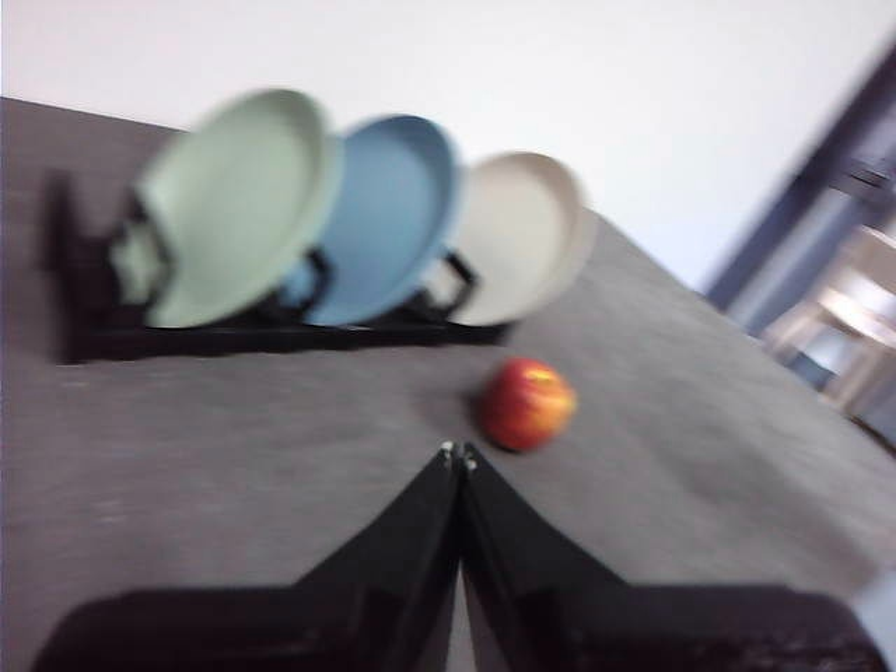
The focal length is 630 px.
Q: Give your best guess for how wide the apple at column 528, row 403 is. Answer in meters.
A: Around 0.081 m across.
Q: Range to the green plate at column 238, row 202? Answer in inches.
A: It's about 19.7 in away.
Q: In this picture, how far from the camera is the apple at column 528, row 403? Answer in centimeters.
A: That's 50.9 cm.
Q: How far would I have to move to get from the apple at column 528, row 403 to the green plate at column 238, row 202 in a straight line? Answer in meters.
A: Approximately 0.279 m.
